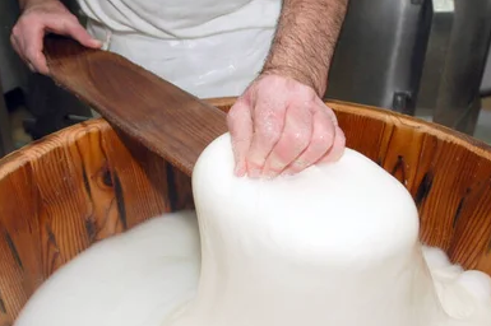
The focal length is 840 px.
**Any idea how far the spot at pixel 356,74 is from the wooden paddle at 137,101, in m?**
Just about 0.717 metres.

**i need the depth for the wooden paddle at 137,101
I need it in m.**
The depth is 1.064 metres.

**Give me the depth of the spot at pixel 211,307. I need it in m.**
Its depth is about 0.910 metres.

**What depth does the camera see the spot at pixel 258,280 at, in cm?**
I'd estimate 84.3 centimetres.

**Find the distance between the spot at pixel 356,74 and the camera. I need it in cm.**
The spot at pixel 356,74 sits about 165.6 centimetres away.

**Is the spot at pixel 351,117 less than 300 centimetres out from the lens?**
Yes

